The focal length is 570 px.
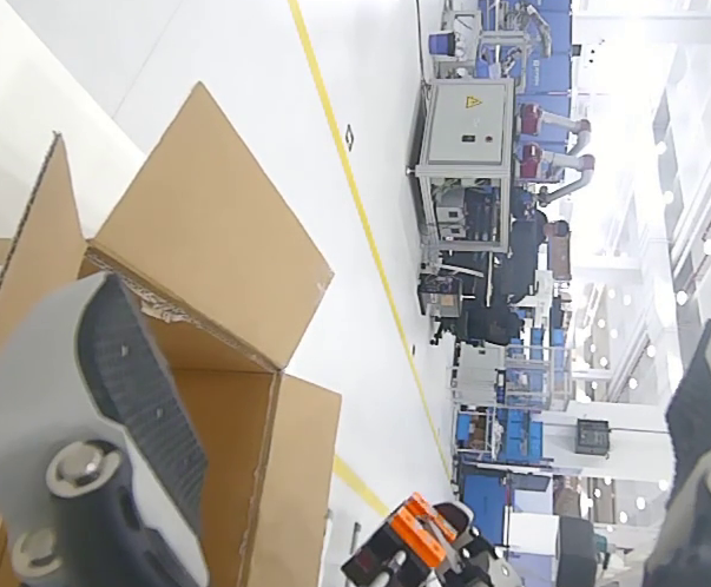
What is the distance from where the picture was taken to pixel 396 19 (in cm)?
421.4

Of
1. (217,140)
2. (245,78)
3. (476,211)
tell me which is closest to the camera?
(217,140)

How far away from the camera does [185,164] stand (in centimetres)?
38.3

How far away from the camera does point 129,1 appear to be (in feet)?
5.18

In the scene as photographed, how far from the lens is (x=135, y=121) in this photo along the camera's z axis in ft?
5.37

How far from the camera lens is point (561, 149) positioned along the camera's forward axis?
17.705ft

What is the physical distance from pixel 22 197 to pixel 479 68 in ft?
19.12

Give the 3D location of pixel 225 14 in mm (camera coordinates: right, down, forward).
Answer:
(-452, -976, 2034)

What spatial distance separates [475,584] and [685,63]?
818.1 centimetres

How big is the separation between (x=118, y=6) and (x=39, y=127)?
49.25 inches

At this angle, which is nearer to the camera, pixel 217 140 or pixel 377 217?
pixel 217 140

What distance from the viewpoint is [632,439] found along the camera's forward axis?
7066mm

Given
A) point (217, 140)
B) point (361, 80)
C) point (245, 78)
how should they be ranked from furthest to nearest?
point (361, 80)
point (245, 78)
point (217, 140)

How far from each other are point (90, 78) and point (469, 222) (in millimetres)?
4317

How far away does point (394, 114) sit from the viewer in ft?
14.15

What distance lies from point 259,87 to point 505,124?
3.25m

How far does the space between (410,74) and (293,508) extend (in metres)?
4.67

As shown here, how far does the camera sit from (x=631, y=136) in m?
6.94

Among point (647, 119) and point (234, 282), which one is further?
point (647, 119)

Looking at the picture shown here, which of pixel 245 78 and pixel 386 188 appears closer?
pixel 245 78

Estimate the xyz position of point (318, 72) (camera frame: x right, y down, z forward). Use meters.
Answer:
(-0.180, -1.104, 2.861)

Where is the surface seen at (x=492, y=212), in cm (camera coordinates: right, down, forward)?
(131.4, -78.2, 533.5)

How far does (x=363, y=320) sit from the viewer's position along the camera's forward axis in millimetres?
3786
